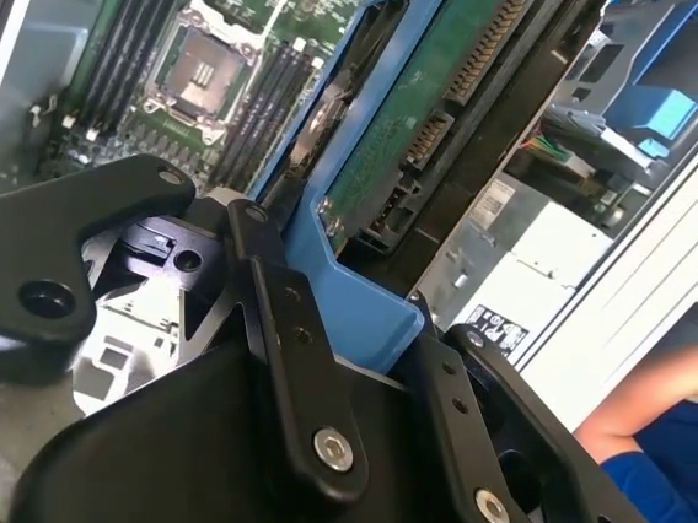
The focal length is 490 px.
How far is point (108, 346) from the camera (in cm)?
52.1
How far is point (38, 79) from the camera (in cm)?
35.7
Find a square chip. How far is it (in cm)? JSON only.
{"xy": [204, 70], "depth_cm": 41.5}
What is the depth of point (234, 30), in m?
0.40
